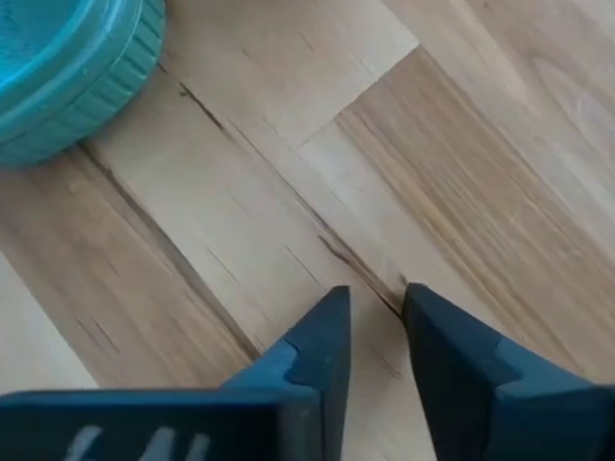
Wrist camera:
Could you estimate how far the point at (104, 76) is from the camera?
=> 10 cm
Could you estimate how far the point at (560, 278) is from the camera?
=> 10 cm
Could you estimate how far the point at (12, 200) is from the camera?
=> 13 cm
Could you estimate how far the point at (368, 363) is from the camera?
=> 11 cm
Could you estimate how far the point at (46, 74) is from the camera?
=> 9 cm
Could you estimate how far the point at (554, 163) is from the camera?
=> 10 cm
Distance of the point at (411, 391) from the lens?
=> 11 cm
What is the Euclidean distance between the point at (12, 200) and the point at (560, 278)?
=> 16 cm
